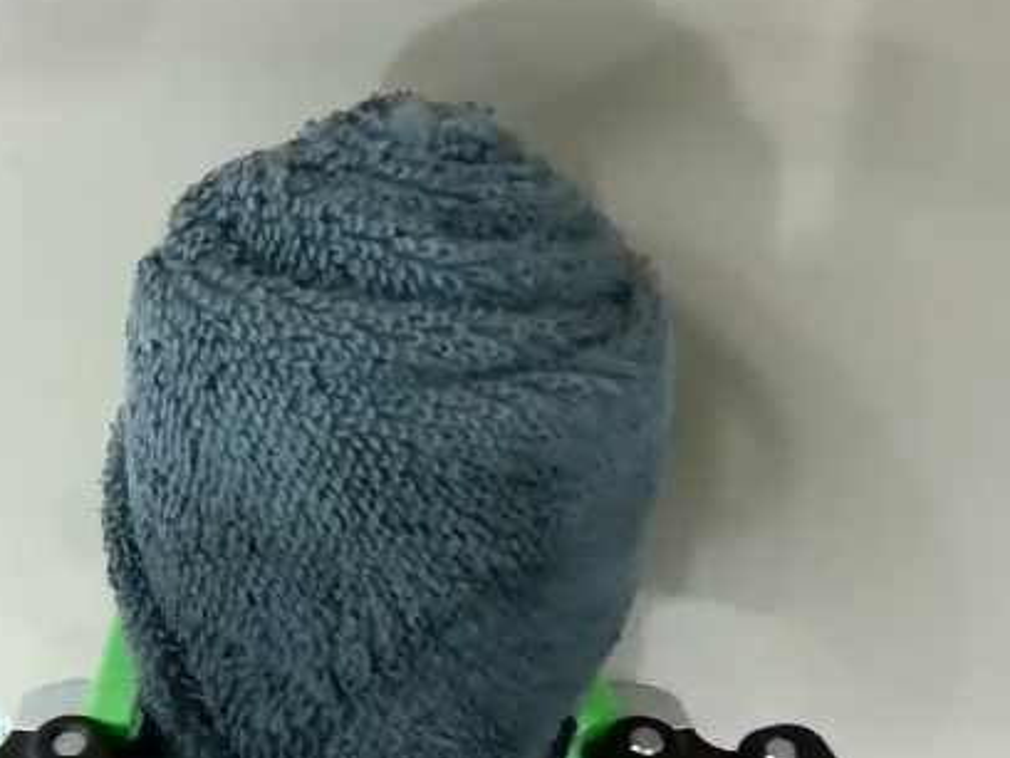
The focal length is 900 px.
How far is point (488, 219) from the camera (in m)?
0.094
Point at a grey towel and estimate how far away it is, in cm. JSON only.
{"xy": [394, 514], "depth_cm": 9.1}
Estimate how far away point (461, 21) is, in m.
0.137
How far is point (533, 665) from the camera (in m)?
0.097
